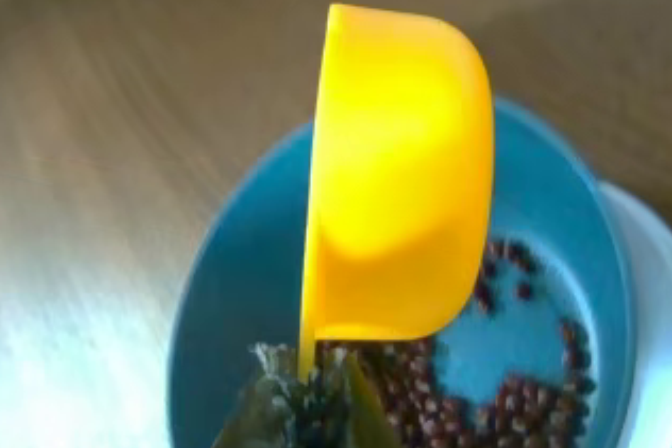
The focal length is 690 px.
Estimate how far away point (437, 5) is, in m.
0.410
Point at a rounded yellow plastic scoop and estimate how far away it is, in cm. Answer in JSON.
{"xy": [402, 145], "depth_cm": 10.6}
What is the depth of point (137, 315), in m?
0.432
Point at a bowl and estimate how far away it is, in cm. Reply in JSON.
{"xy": [243, 291], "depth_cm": 27.9}
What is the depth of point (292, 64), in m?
0.462
